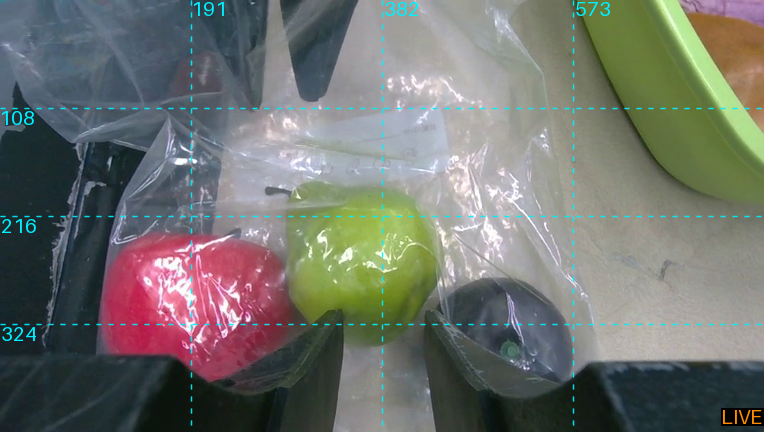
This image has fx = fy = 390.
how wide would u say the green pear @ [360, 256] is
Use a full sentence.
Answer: Edge to edge, the green pear @ [360, 256] spans 6.2 cm.
